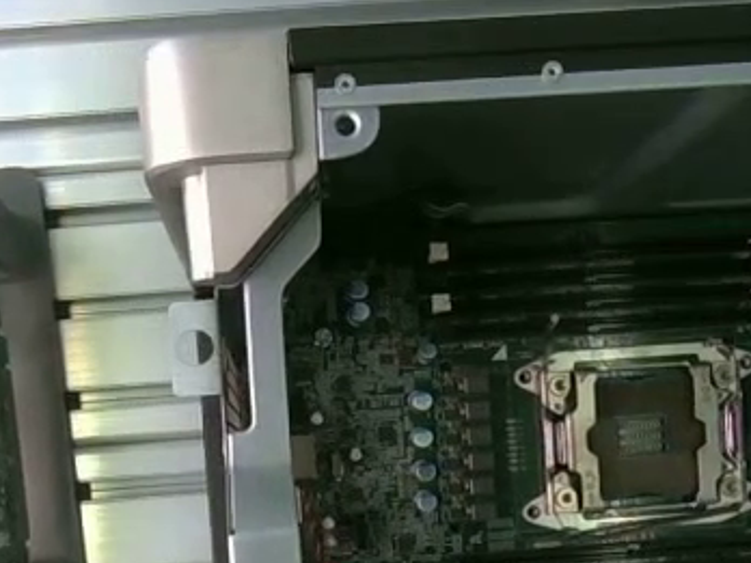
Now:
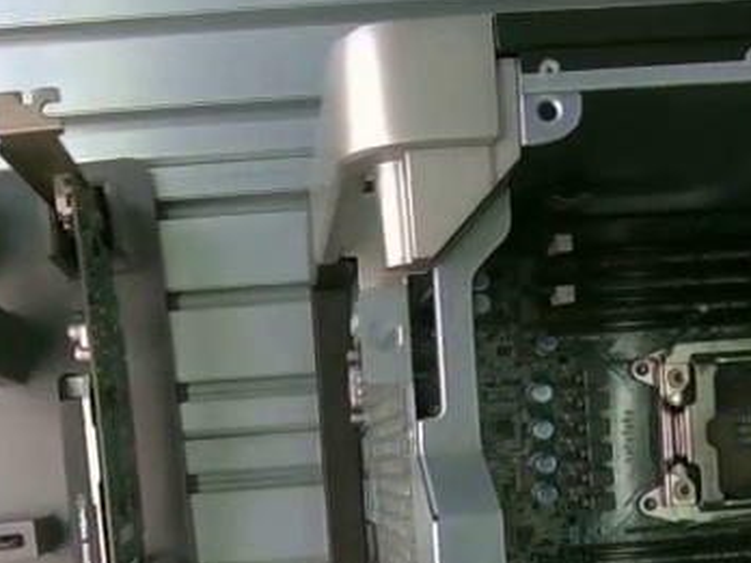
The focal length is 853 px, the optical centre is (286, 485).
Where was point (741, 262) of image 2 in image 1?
[624, 270]
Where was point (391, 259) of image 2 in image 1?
[197, 274]
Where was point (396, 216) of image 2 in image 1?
[198, 231]
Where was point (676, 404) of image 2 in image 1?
[558, 412]
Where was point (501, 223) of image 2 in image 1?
[312, 236]
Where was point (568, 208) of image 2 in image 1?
[446, 216]
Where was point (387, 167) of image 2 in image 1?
[190, 181]
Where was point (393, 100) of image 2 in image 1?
[191, 115]
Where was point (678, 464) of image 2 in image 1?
[560, 472]
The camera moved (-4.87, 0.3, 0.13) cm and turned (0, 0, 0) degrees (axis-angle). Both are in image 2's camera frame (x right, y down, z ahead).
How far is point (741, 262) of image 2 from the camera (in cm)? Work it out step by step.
In image 1: (624, 270)
Lens distortion: small
Corrected for the turn = (624, 270) rotated by (0, 0, 0) degrees = (624, 270)
Disparity in x = 624 - 741 = -117 px
Pixels from centre = 624 - 286 = 338 px
Depth = (focal length * move right - pixels from centre * move ahead) / disparity = (853 * (-4.87) - 338 * 0.13) / (-117) = (-4154.11 - 43.94) / (-117) = -4198.05 / (-117) = 35.9 cm
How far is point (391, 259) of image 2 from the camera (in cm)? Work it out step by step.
In image 1: (197, 274)
Lens distortion: small
Corrected for the turn = (197, 274) rotated by (0, 0, 0) degrees = (197, 274)
Disparity in x = 197 - 391 = -194 px
Pixels from centre = 197 - 286 = -89 px
Depth = (focal length * move right - pixels from centre * move ahead) / disparity = (853 * (-4.87) - (-89) * 0.13) / (-194) = (-4154.11 - (-11.57)) / (-194) = -4142.54 / (-194) = 21.4 cm
